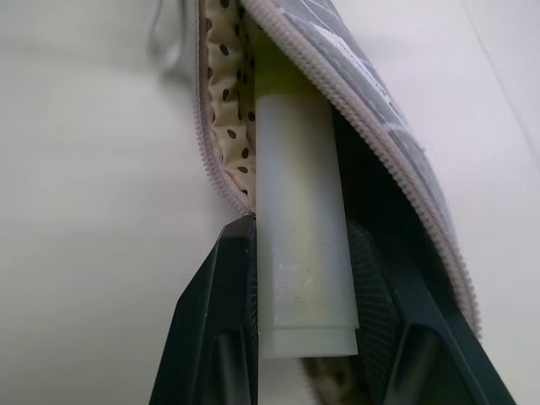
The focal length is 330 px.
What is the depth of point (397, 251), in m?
0.07
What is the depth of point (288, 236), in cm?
7.9
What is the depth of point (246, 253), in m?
0.07
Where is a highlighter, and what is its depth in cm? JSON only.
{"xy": [299, 254], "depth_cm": 7.7}
